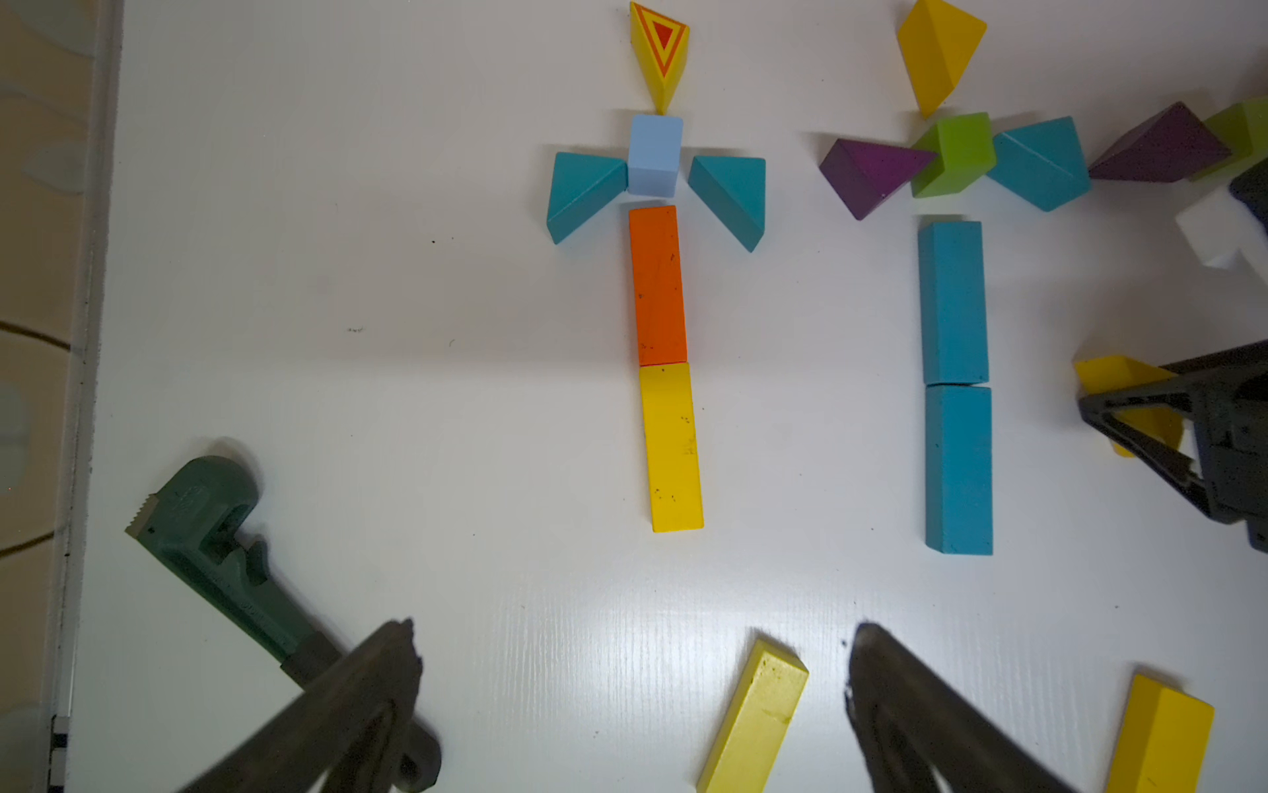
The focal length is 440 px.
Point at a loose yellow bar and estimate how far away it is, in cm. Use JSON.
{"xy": [755, 721], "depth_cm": 24.5}
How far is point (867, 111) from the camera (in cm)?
28.2
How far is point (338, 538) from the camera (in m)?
0.270
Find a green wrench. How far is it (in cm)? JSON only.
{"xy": [213, 549], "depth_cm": 25.4}
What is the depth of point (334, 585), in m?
0.269
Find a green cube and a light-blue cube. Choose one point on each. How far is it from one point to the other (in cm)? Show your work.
Green cube: pixel (953, 154), depth ~ 24.8 cm
Light-blue cube: pixel (656, 154), depth ~ 25.2 cm
Offset across the image ~ 16.7 cm
Depth offset = 25.2 - 24.8 = 0.4 cm
Straight-line distance = sqrt(offset across the image**2 + depth offset**2) = sqrt(16.7**2 + 0.4**2) = 16.7 cm
